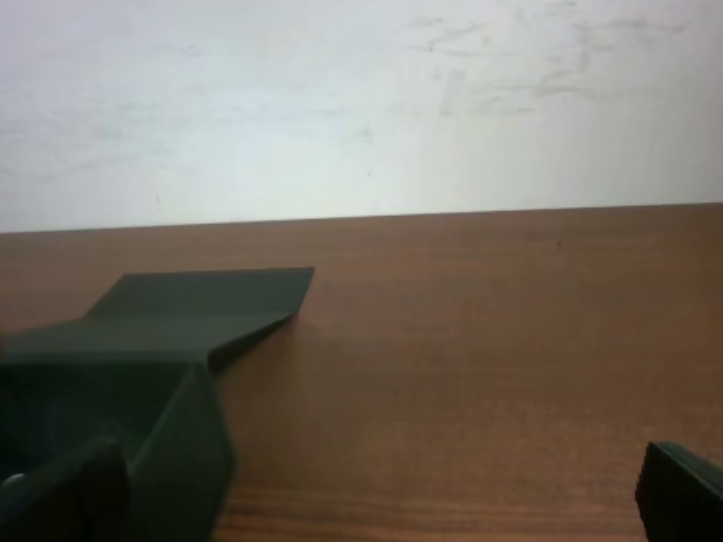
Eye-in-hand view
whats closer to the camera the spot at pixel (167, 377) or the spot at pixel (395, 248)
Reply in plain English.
The spot at pixel (167, 377) sits closer.
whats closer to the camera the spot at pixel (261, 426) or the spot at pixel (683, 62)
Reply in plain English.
The spot at pixel (261, 426) sits closer.
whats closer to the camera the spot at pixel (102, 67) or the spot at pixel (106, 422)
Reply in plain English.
The spot at pixel (106, 422) sits closer.
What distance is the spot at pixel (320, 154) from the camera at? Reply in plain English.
Somewhere near 62.0 centimetres.
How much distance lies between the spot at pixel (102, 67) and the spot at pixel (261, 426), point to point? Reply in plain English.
Around 46.3 centimetres, point to point.
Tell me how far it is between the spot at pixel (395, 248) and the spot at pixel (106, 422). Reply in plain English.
32.8 centimetres or so.
